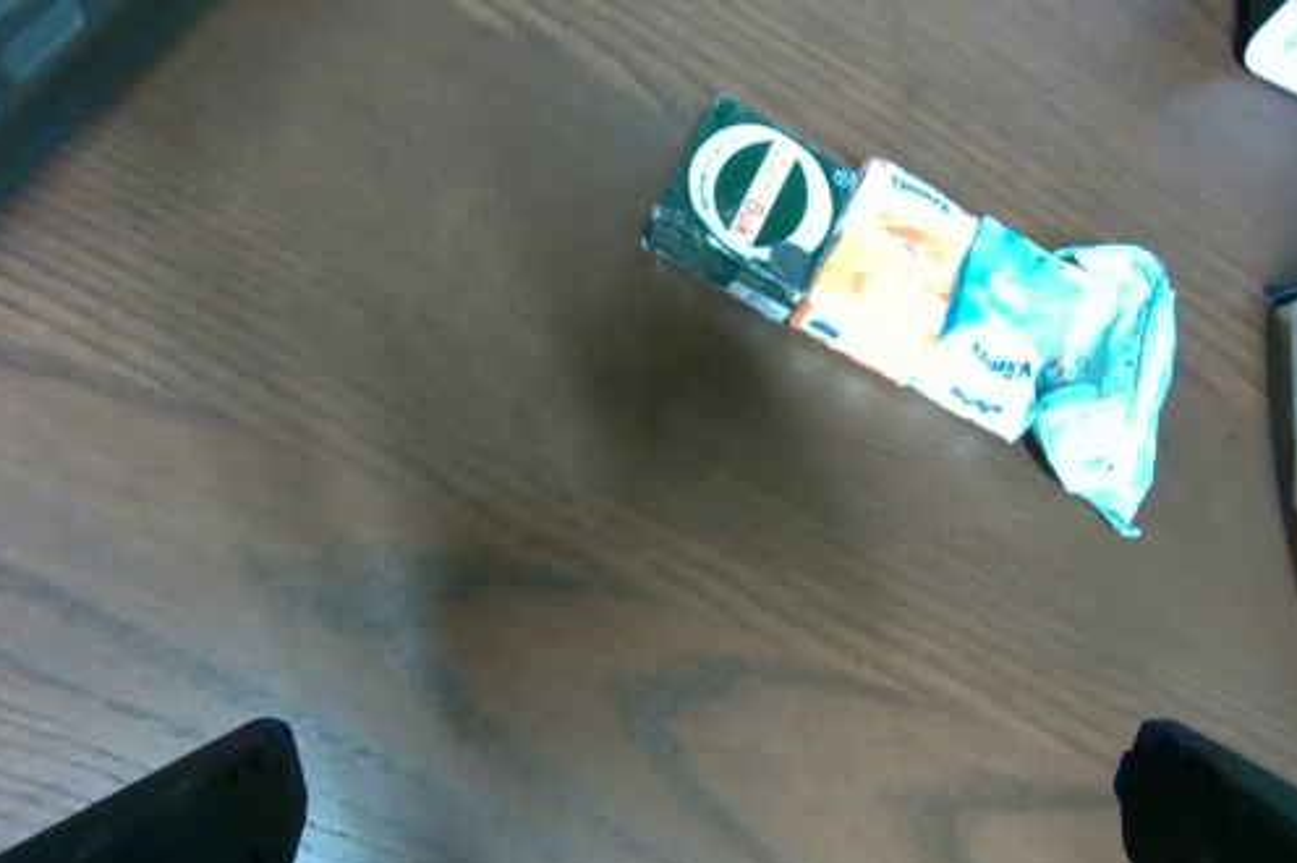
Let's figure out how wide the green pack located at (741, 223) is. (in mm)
60
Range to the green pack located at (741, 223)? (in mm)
304
